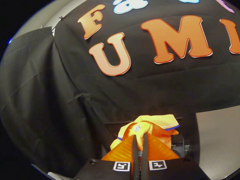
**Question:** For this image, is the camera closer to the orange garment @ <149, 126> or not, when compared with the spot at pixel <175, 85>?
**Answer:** Yes

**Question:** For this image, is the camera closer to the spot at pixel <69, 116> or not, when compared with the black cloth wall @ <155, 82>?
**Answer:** No

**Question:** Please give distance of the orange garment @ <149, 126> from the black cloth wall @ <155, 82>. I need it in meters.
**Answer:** Around 0.526 m.

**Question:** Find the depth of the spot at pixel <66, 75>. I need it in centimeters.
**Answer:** Roughly 81.9 cm from the viewpoint.

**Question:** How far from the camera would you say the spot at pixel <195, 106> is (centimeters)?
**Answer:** Close to 58.0 cm.

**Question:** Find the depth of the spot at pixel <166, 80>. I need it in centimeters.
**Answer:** Approximately 57.5 cm.

